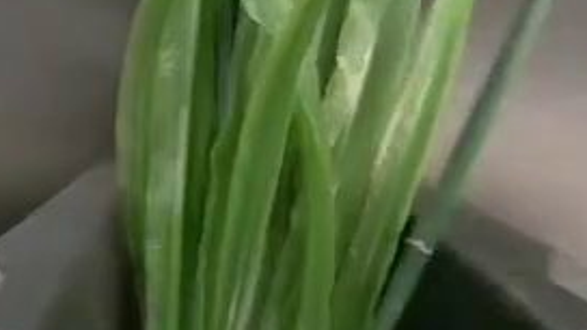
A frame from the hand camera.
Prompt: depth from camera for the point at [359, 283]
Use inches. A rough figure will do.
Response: Approximately 4 inches.

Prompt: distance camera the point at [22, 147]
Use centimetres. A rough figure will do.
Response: That's 10 centimetres.

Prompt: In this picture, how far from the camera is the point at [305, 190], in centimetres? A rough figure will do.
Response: About 9 centimetres from the camera.

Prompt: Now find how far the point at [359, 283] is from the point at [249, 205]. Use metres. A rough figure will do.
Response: Best guess: 0.02 metres.

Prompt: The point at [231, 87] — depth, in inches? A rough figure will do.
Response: About 4 inches from the camera.

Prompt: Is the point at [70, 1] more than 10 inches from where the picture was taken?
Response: No

